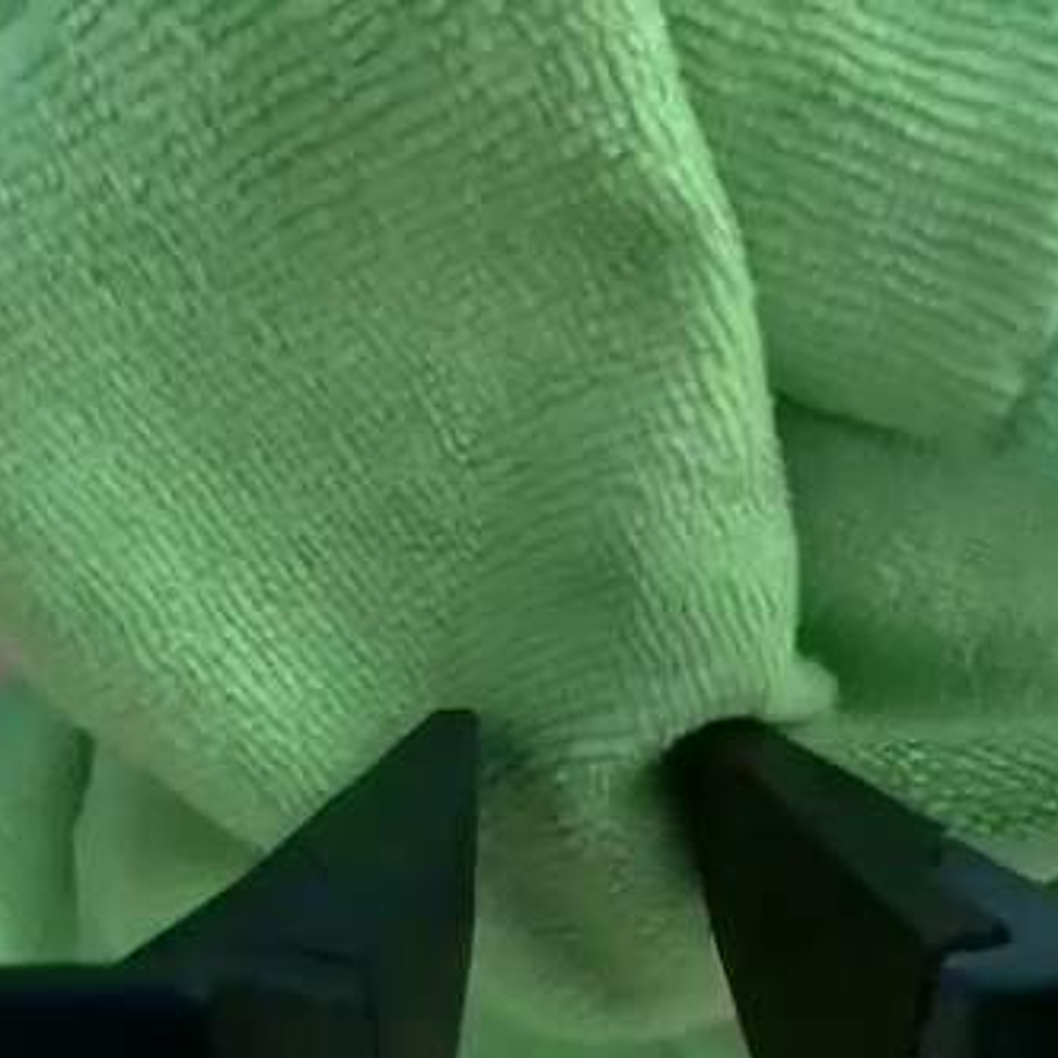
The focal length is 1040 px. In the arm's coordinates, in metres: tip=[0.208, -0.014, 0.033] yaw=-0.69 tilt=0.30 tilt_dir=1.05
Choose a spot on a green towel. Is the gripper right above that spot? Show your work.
Green towel: at (511, 387)
Where the gripper would land: (601, 753)
Offset right in the image ≈ -0.009 m
Offset up in the image ≈ 0.036 m
Image right, in the arm's axes = (cos(yaw), sin(yaw)) = (cos(-0.69), sin(-0.69)) = (0.771, -0.637)
Image up, in the arm's axes = (-sin(yaw), cos(yaw)) = (0.637, 0.771)
Move = offset right × image right + offset up × image up = -0.009 × (0.771, -0.637) + 0.036 × (0.637, 0.771) = (0.016, 0.033) m
Target = tip + move = (0.208, -0.014) + (0.016, 0.033) = (0.224, 0.019) m
Length of the move = √(0.016² + 0.033²) = 0.037 m
Lined up (within 0.02 m)? 0.037 ≥ 0.02, so no
